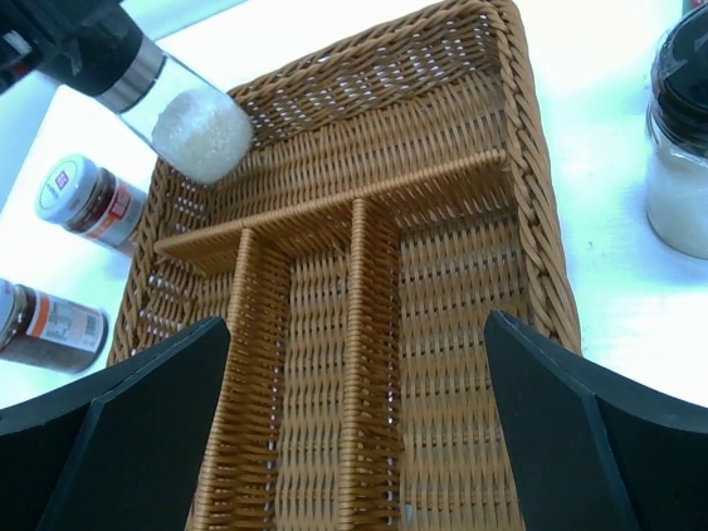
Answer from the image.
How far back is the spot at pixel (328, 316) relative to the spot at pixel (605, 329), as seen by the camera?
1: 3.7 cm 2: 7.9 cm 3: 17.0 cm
2
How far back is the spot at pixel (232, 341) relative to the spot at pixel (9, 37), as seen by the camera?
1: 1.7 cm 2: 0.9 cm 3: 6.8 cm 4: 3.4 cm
3
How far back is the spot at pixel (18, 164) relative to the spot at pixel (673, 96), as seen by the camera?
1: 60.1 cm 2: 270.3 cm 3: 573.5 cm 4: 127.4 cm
1
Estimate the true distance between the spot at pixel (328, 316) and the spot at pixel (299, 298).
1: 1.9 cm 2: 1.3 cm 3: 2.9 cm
3
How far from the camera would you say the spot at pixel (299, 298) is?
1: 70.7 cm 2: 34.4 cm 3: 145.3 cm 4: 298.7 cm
2
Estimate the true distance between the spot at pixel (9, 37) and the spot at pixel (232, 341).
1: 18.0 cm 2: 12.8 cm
1
